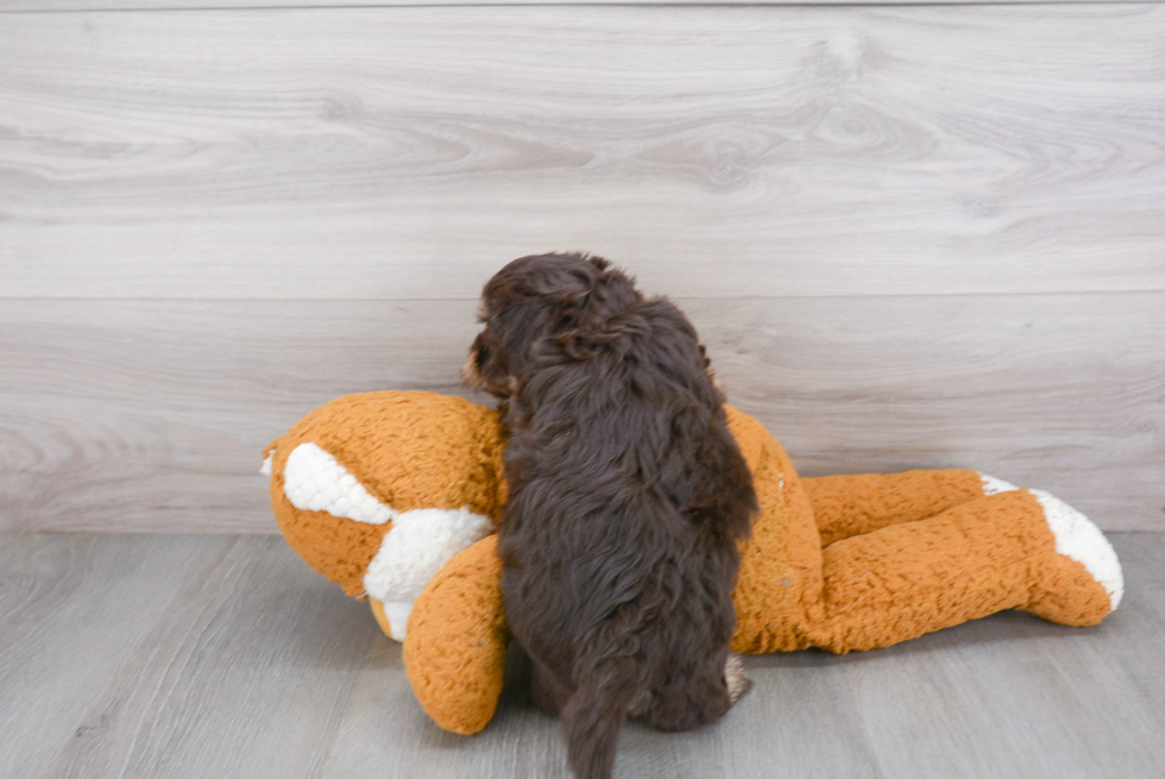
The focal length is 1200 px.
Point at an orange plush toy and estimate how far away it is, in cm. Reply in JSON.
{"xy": [793, 571], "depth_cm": 88.9}
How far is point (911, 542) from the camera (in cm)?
92.1
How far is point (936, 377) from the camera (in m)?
1.020
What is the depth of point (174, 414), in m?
1.058
